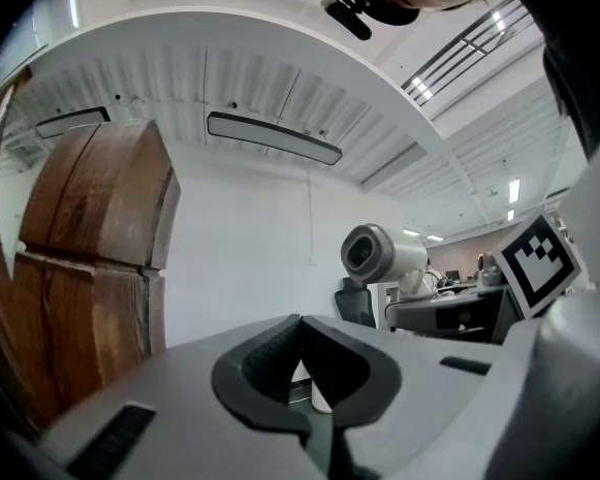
In terms of distance from the camera, by what margin does the surface at (442,259) exceed the surface at (175,237) in m?
Answer: Around 4.36 metres
What's the camera depth reading for the surface at (211,328) in m?
Answer: Around 1.12 metres
what is distance of the surface at (380,133) to the camera
Report lengths in m.
Answer: Around 1.50 metres
Who is nearer to the camera, the surface at (213,226) or the surface at (180,254)?
Answer: The surface at (180,254)
Give the 3D distance separating the surface at (180,254) and the surface at (213,226). Report lengths in m.
Answer: Around 0.39 metres
Tell me if the surface at (412,214) is nearer to the camera than 7 metres. Yes or no?
Answer: Yes
